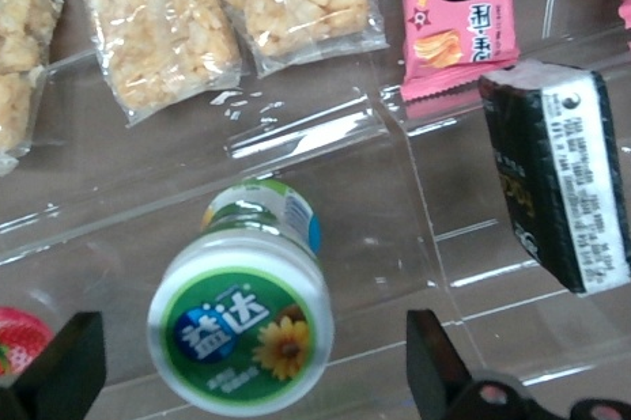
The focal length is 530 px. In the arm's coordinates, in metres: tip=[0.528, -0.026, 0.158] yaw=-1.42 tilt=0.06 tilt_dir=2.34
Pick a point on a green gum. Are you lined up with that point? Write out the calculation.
Green gum: at (242, 320)
Spot straight below the gripper: (260, 316)
Error right in the image ~ -0.005 m
Error up in the image ~ 0.001 m
Image right, in the arm's axes = (cos(yaw), sin(yaw)) = (cos(-1.42), sin(-1.42)) = (0.150, -0.989)
Image up, in the arm's axes = (-sin(yaw), cos(yaw)) = (0.989, 0.150)
Move = error right * image right + error up * image up = -0.005 * (0.150, -0.989) + 0.001 * (0.989, 0.150) = (0.000, 0.005) m
Target = tip + move = (0.528, -0.026) + (0.000, 0.005) = (0.528, -0.021) m
Distance to move = sqrt(0.000**2 + 0.005**2) = 0.005 m
Lined up (within 0.02 m)? 0.005 < 0.02, so yes
